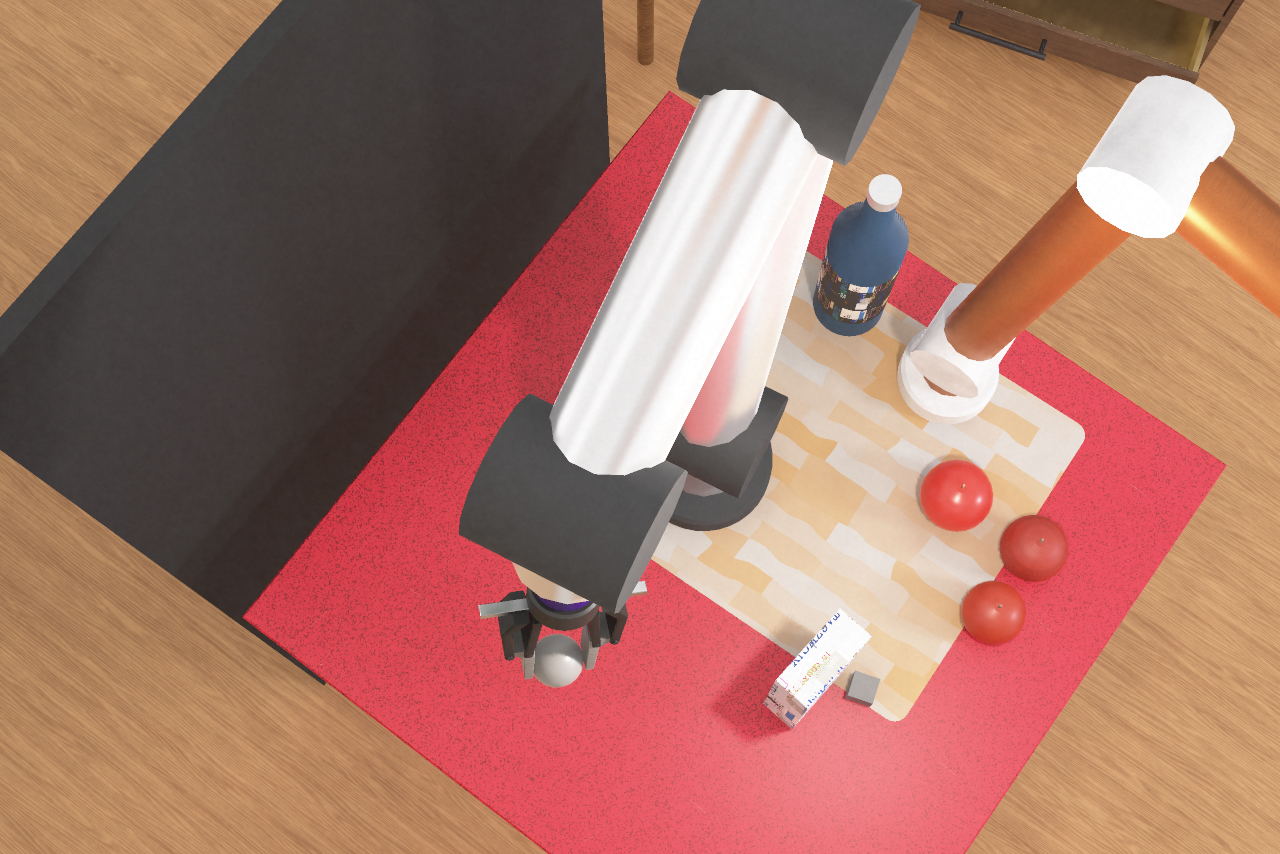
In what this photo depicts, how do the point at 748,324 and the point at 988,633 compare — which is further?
the point at 988,633

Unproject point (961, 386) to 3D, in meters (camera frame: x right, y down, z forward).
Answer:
(0.316, -0.040, 1.715)

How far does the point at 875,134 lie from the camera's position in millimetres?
2947

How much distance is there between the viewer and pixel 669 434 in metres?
1.14

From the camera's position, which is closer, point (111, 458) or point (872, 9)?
point (872, 9)

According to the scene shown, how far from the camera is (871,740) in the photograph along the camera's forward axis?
1.75 metres

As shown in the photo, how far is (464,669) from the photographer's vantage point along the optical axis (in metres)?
1.76

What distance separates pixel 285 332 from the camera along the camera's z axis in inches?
66.63

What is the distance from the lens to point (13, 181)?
2929 millimetres

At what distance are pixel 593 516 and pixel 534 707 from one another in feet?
2.22

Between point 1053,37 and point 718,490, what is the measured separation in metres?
1.40

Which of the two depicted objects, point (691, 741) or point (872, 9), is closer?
point (872, 9)

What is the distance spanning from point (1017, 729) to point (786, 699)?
0.905 feet

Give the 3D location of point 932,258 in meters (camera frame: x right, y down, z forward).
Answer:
(0.483, -0.279, 2.886)

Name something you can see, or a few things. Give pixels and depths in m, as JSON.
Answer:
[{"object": "cube", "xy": [862, 688], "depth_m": 1.732}, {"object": "bottle", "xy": [862, 260], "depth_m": 1.668}]

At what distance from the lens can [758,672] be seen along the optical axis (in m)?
1.76

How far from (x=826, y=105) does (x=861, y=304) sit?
72.1cm

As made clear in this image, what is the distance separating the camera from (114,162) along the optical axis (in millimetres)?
2938
